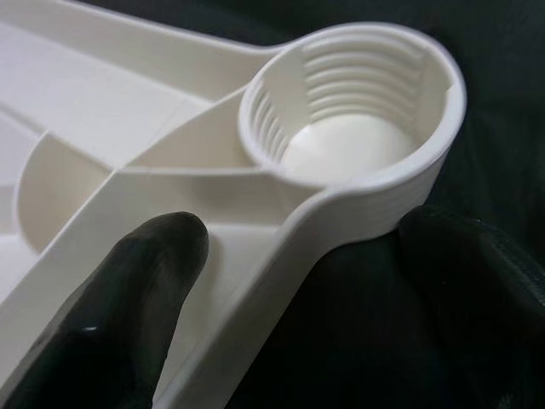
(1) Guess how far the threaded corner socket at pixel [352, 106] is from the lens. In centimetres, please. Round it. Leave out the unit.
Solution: 12
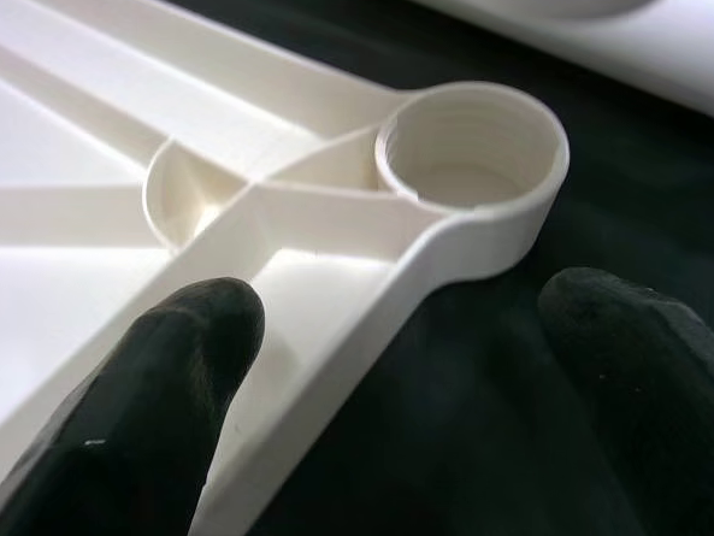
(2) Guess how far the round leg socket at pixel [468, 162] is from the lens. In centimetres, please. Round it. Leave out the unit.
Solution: 16
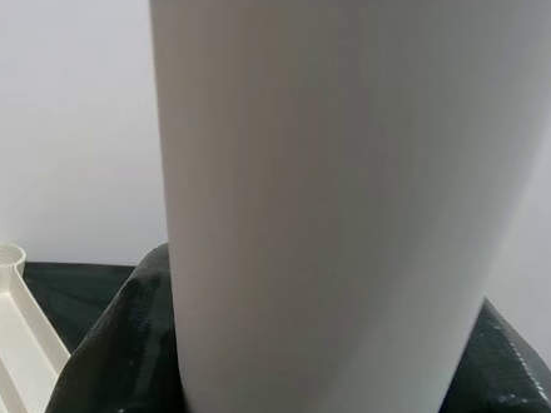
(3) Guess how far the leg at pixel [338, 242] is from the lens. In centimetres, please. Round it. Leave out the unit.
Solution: 5
